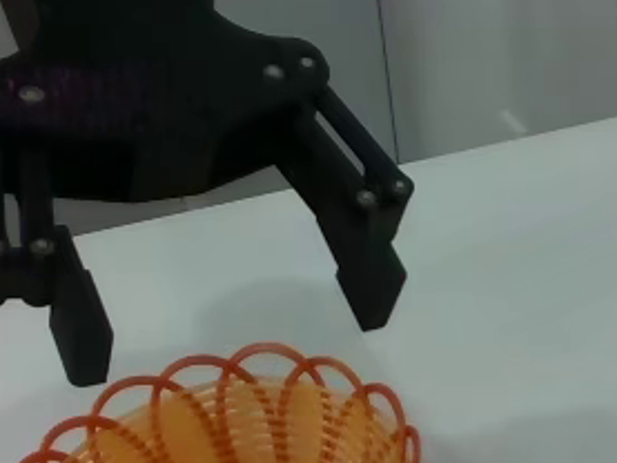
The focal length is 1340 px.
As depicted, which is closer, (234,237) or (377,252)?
(377,252)

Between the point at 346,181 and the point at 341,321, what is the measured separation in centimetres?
30.3

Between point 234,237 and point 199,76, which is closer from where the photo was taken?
point 199,76

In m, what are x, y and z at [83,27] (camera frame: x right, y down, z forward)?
(-0.057, -0.052, 0.352)

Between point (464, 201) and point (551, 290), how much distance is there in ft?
0.394

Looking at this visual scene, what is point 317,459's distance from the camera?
466 mm

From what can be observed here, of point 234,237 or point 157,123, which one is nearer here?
point 157,123

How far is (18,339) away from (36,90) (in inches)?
14.14

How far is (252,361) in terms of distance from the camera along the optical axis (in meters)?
0.628

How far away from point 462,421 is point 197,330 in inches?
6.28

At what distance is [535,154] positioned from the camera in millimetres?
821

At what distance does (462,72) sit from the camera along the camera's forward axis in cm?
156.8

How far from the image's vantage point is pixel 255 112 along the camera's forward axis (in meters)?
0.351

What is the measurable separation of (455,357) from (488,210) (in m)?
0.160

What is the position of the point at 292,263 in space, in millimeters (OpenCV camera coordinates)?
(-8, 17, 720)

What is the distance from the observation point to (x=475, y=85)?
5.008 ft

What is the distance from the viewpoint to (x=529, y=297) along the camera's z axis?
2.154ft

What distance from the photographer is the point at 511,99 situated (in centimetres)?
141.9

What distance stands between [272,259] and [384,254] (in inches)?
14.62

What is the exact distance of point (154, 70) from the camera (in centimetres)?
35.0

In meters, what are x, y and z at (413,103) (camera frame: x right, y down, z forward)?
(0.140, -0.171, 1.807)
